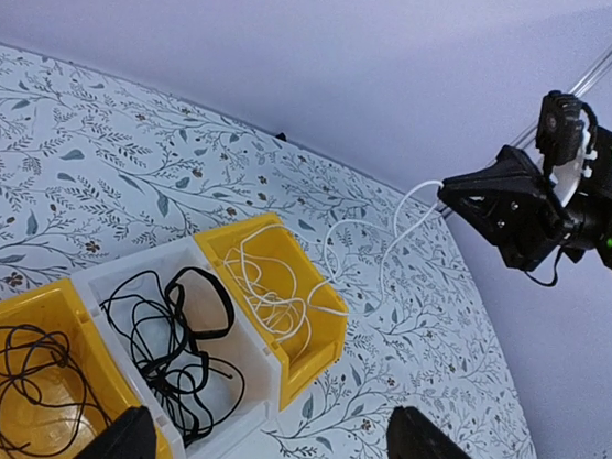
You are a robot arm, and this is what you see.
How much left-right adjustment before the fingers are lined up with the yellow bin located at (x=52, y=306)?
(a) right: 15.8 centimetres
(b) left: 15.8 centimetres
b
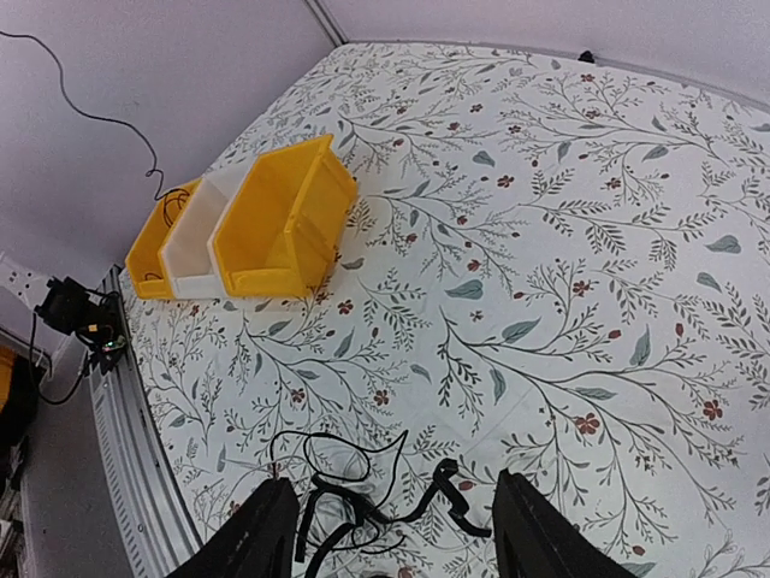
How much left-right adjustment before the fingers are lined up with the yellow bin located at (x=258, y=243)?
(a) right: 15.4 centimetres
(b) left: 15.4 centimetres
b
